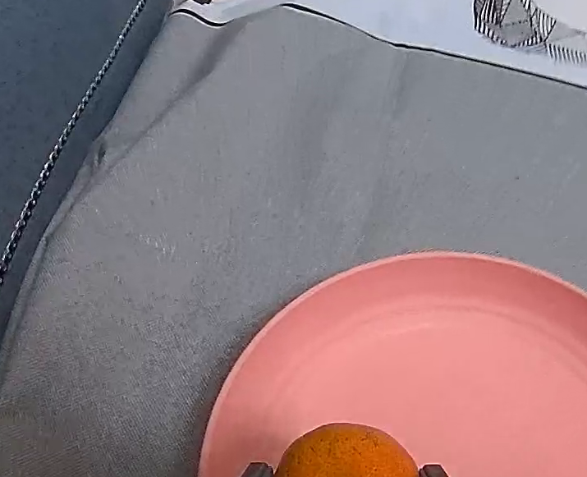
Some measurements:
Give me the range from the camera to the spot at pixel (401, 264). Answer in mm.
247 mm.
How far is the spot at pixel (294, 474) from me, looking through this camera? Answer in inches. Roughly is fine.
5 in.
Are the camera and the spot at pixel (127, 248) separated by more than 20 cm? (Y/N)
Y.
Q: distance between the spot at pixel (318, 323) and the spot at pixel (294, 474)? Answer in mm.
110 mm.
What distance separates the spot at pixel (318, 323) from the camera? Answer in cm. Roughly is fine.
24 cm.
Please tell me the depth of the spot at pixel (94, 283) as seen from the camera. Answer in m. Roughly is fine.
0.25 m.
